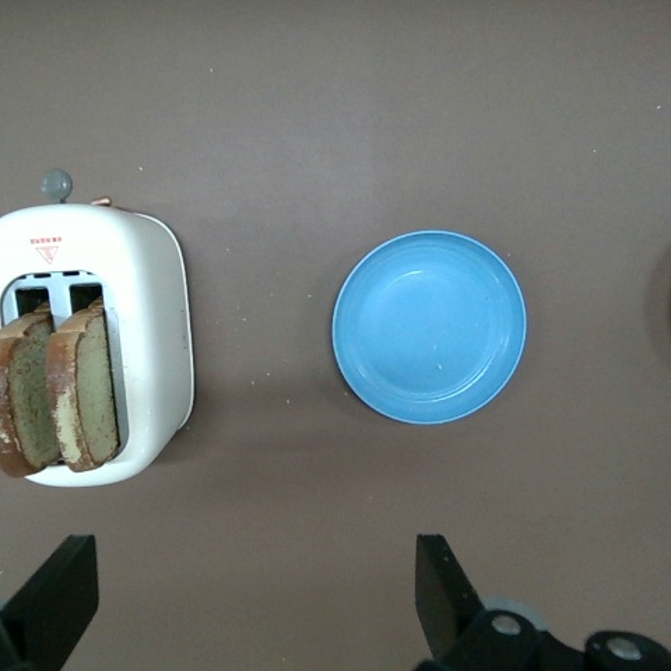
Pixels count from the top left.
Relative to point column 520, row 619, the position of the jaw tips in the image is higher.
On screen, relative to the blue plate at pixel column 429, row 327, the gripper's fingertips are lower.
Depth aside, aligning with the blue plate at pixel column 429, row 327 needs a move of 153mm to the right and 41mm up.
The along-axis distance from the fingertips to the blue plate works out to 406mm.
